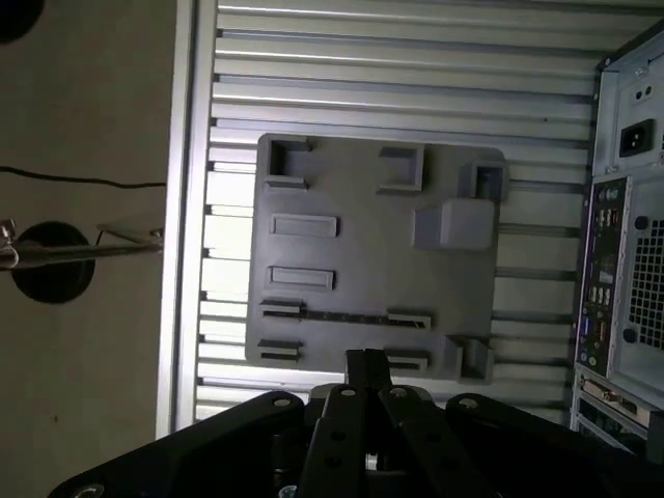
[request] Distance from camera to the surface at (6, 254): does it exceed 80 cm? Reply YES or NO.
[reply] NO
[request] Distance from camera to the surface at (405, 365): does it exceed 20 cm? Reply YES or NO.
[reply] YES
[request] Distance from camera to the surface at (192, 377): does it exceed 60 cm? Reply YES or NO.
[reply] NO
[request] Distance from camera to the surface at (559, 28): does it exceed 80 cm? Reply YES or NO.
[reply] NO
